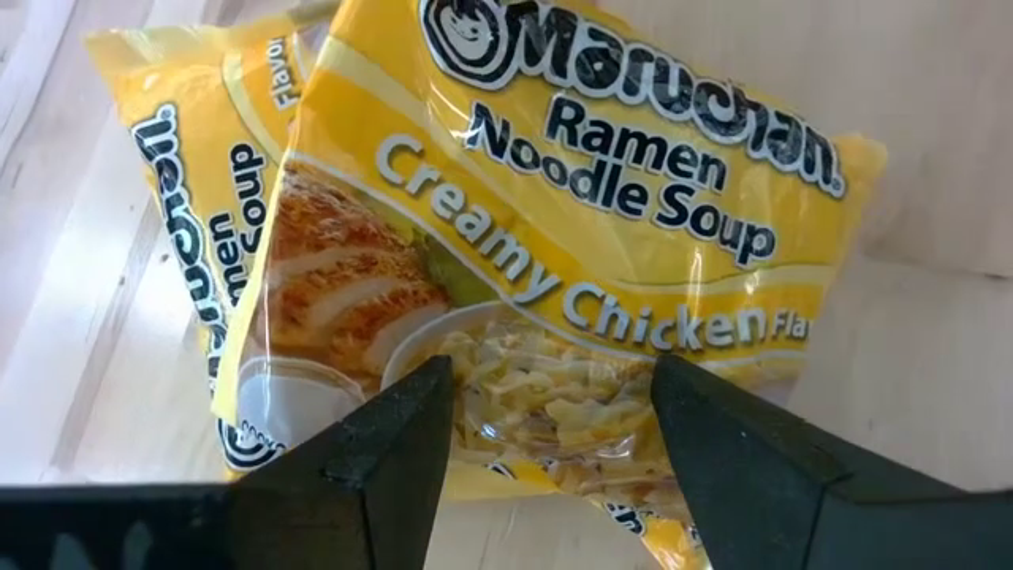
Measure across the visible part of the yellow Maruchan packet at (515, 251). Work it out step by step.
Actual span ≈ 9.6 cm
Edge pixels: (279, 179), (806, 341)
Span in pixels = √((806 - 279)² + (341 - 179)²) = 551 px
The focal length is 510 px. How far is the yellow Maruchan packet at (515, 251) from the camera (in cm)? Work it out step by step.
Depth = focal length × actual span / span in pixels = 510 × 9.6 / 551 = 8.9 cm
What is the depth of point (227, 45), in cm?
11.8
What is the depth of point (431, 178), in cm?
8.3
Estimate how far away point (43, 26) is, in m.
0.22
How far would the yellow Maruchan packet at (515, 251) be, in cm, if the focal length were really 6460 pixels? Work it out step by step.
Depth = focal length × actual span / span in pixels = 6460 × 9.6 / 551 = 112.6 cm
